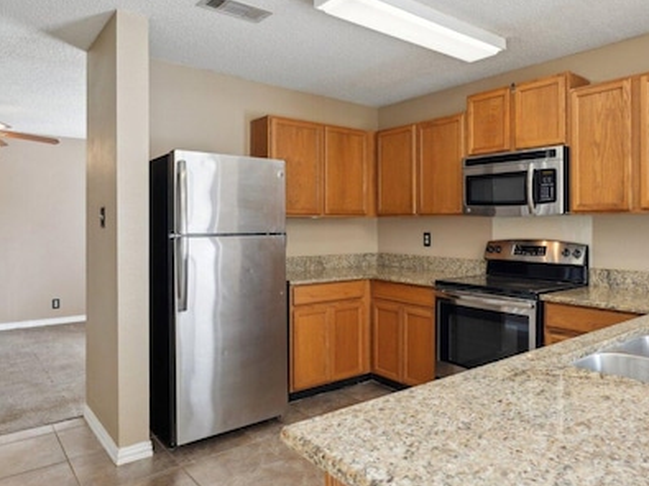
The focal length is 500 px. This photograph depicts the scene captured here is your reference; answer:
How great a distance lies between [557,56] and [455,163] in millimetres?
965

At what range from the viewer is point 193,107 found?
12.0ft

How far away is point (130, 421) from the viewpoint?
2.81 m

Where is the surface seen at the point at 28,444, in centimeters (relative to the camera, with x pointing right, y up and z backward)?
(-170, -117, -308)

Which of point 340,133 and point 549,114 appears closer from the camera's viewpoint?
point 549,114

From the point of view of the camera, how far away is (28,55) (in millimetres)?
3443

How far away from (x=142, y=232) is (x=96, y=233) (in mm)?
547

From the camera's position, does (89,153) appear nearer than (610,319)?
No

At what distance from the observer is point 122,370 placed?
278 centimetres

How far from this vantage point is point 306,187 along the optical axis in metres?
3.90

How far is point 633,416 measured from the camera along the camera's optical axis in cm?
96

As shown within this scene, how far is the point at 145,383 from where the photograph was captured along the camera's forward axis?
9.41 ft

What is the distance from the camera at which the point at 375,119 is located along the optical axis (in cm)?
470

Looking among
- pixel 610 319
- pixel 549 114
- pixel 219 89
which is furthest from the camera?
pixel 219 89

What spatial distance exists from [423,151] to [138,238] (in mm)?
2176

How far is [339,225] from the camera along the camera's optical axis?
4423 mm

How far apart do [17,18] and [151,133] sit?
0.95 meters

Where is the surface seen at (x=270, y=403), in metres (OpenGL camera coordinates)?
(-0.33, -1.02, -3.26)

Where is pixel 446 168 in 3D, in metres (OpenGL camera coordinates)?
(0.92, 0.56, -3.67)

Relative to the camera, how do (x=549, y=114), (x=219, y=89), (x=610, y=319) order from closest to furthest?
(x=610, y=319) < (x=549, y=114) < (x=219, y=89)

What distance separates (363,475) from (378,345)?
3.13 metres

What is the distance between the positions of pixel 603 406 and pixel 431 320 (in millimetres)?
2422
